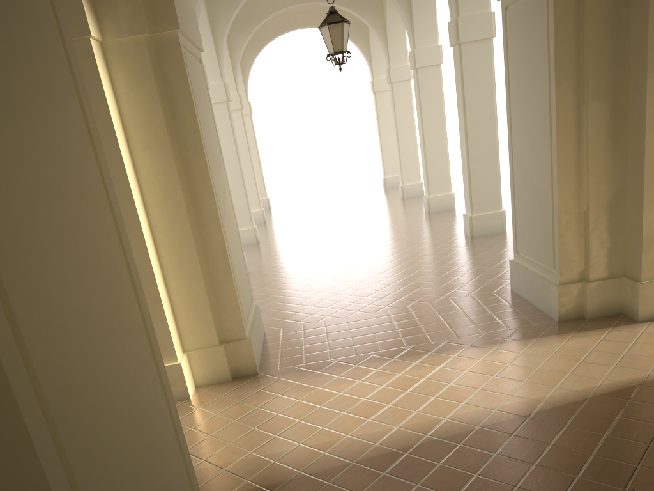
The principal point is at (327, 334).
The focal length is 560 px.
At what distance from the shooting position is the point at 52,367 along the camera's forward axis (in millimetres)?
1862

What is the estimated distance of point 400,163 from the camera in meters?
18.2

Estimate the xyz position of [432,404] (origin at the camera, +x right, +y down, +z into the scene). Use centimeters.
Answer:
(96, 63, 509)

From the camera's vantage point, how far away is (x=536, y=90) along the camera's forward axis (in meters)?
6.07

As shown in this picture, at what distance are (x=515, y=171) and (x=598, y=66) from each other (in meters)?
1.68

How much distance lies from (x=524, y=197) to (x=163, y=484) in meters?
5.83

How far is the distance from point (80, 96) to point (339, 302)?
622 cm

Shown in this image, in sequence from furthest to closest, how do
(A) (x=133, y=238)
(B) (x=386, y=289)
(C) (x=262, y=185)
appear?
(C) (x=262, y=185), (B) (x=386, y=289), (A) (x=133, y=238)

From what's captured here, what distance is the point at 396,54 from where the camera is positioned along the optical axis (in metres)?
17.1

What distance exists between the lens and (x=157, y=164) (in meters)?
5.59

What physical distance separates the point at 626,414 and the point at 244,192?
11.9 metres

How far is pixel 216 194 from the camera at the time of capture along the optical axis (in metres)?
5.96

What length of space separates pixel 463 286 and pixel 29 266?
282 inches

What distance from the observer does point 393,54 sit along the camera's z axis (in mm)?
17126

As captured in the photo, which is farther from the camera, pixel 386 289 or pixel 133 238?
pixel 386 289

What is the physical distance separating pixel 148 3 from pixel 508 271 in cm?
604

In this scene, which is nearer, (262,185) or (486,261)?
(486,261)

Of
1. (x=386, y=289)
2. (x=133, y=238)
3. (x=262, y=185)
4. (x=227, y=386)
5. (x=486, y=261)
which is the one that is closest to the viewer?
(x=133, y=238)

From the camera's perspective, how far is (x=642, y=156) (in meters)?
5.57

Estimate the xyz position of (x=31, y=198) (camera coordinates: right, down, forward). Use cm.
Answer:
(-101, -47, 192)

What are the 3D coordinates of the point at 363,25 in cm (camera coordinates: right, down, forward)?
(131, -1120, 2030)

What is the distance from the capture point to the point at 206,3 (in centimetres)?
1312

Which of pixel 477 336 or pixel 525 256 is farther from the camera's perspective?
pixel 525 256
